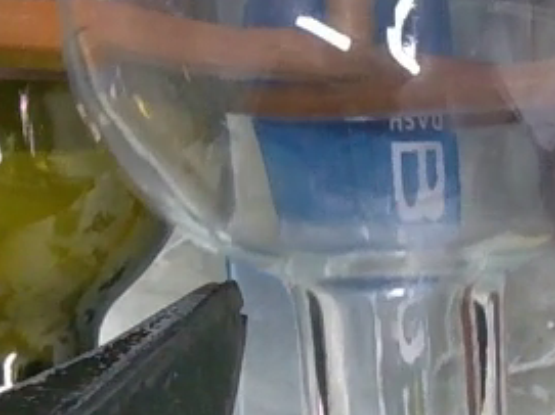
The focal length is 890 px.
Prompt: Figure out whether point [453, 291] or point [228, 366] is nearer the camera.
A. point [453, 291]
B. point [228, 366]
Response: A

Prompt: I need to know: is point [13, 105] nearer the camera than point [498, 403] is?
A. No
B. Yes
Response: A

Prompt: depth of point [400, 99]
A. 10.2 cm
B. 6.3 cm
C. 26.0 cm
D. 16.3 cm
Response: A

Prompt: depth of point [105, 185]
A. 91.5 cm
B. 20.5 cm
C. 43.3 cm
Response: B

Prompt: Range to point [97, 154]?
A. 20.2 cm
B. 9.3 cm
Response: A

